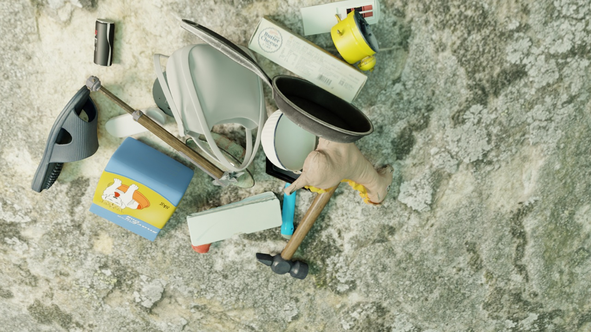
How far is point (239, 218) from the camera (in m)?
0.866
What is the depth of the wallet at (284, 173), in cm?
86.0
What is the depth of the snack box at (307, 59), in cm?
76.3
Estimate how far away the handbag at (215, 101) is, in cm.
74.0
